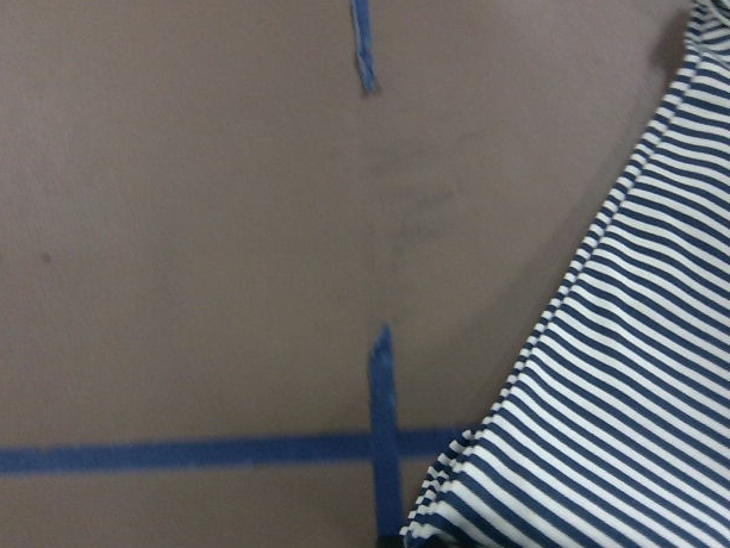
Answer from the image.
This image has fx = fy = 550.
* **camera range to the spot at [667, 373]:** 20 cm
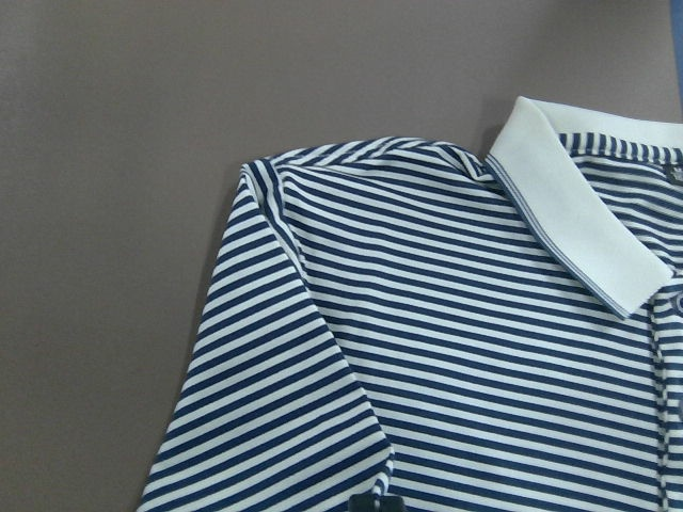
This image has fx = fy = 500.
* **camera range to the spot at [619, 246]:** 24 cm
